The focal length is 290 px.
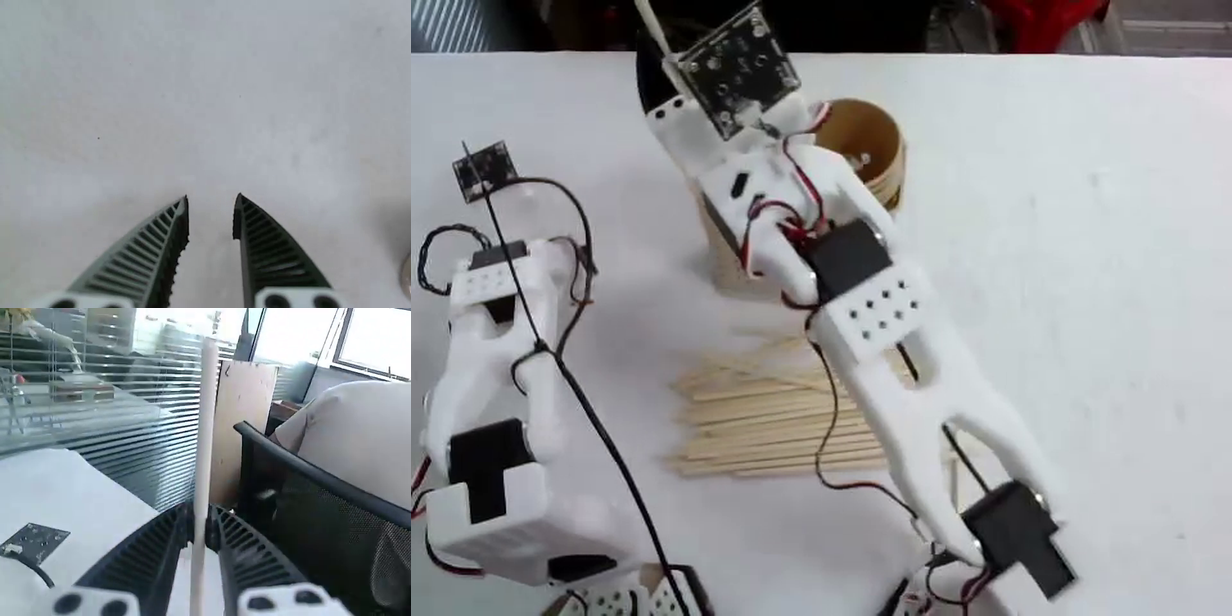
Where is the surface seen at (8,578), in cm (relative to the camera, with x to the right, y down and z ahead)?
(-24.7, 14.0, 34.8)

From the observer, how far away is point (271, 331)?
114.9cm

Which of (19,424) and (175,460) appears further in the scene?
(175,460)

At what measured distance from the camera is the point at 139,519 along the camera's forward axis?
19.25 inches

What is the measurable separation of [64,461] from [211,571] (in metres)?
0.363

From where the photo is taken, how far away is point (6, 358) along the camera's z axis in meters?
0.545

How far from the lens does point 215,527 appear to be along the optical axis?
0.394ft

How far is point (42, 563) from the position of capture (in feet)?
1.210

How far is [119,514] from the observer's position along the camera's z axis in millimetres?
488

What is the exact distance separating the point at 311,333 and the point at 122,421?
1.088m

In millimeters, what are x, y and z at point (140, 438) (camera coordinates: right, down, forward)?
(-213, -72, 853)

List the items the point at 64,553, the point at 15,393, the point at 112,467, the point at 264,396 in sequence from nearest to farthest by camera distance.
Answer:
the point at 64,553 < the point at 15,393 < the point at 112,467 < the point at 264,396

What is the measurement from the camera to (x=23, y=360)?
568mm

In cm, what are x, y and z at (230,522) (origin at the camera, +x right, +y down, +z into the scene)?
(0.7, 2.4, 11.5)

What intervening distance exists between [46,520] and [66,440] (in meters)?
0.305

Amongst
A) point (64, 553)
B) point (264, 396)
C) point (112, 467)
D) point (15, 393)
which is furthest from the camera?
point (264, 396)

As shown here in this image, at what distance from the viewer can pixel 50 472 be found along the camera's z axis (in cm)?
53.7

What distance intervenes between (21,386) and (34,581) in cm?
41.1

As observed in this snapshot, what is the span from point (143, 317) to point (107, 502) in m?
0.486

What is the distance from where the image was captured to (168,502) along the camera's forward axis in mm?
1043

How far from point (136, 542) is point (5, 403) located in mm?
624

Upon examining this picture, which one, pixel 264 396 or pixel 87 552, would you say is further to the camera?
pixel 264 396

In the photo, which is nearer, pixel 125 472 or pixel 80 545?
pixel 80 545
